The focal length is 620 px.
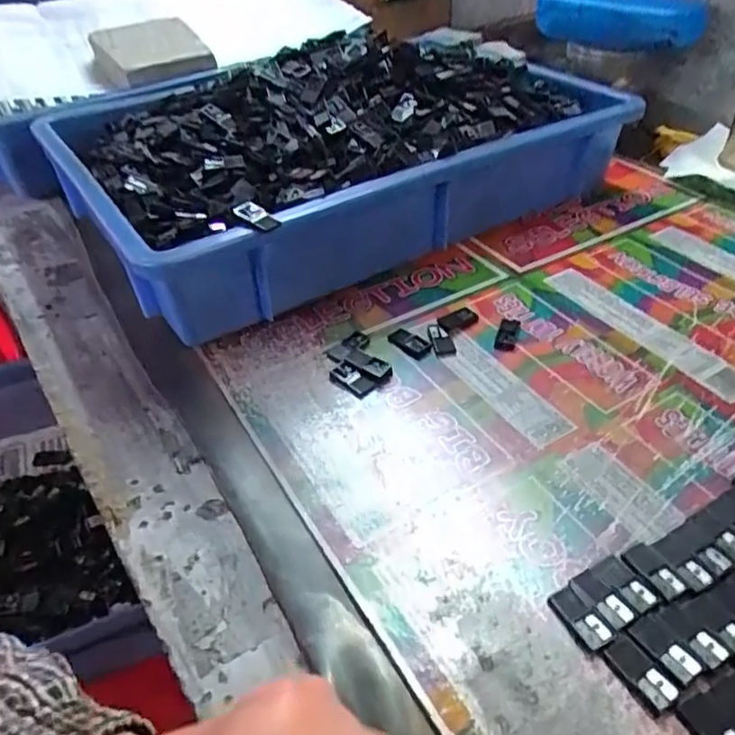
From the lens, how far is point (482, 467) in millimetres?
326

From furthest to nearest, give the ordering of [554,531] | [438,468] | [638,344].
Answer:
[638,344] → [438,468] → [554,531]

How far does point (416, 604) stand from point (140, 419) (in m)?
0.20

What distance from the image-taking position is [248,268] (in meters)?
0.38

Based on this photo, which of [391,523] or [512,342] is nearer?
[391,523]

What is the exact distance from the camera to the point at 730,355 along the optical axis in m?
0.39

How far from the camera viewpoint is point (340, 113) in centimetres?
48.5

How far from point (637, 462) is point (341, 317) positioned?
0.21 meters

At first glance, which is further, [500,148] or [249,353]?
[500,148]

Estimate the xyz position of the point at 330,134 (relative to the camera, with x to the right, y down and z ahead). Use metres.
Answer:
(-0.028, -0.177, 0.471)

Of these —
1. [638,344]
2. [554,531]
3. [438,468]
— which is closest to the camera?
[554,531]

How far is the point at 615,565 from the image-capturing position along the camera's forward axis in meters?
0.28

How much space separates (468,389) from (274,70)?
0.34m

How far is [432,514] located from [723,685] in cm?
13.4

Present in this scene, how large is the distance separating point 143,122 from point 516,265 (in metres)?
0.34

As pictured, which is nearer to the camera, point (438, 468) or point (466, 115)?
point (438, 468)

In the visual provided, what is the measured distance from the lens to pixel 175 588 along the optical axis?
28.0 cm

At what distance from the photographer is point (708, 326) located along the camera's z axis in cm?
40.9

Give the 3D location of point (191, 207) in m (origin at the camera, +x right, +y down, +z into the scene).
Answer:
(-0.125, -0.114, 0.444)

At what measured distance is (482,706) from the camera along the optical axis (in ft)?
0.78

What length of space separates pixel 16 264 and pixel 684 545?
51.9cm

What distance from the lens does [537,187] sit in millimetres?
498

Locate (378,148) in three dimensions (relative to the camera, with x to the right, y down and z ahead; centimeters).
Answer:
(0.8, -15.9, 45.1)
